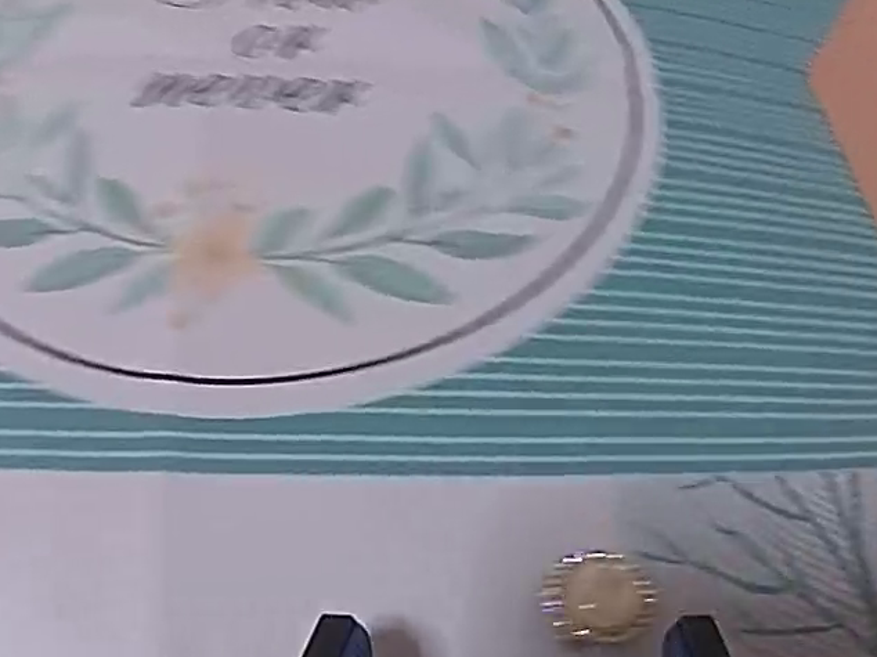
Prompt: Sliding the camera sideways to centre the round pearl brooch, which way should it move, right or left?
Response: right

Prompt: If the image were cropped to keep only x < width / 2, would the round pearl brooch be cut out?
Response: yes

